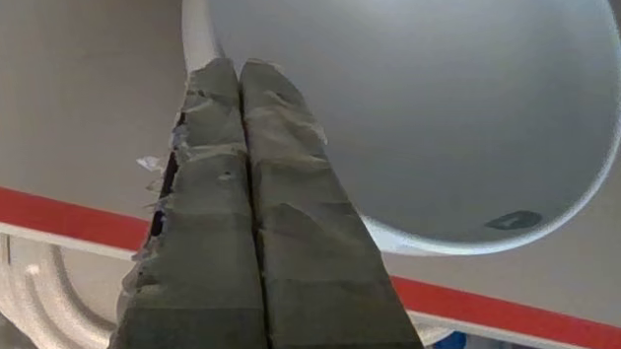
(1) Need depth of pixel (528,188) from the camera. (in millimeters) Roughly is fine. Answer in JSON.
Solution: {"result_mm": 172}
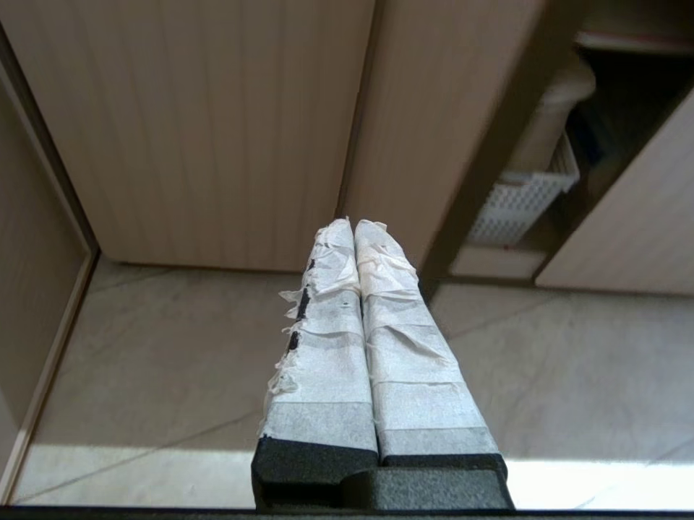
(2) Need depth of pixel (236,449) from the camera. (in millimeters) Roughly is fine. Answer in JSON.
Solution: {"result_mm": 746}
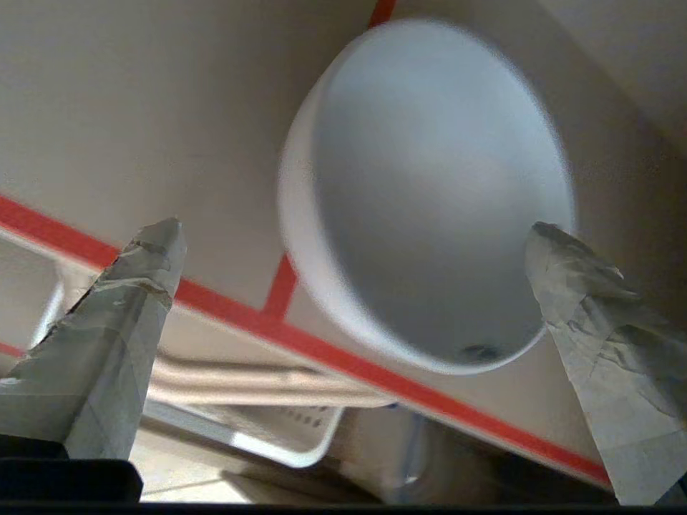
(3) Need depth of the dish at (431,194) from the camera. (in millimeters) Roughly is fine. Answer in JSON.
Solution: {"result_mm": 201}
